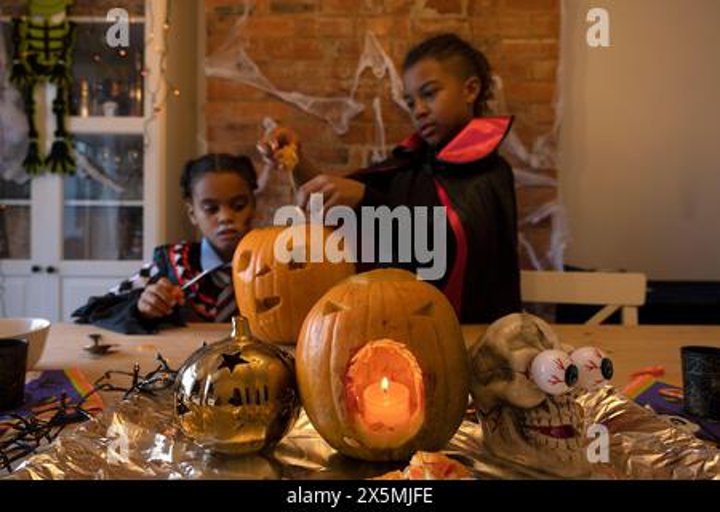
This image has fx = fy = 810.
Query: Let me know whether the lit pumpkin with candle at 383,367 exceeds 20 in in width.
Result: No.
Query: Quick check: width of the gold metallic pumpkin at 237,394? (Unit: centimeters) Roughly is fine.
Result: 16
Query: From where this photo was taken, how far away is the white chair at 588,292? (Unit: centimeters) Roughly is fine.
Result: 221
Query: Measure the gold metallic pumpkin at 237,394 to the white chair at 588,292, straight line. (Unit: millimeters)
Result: 1449
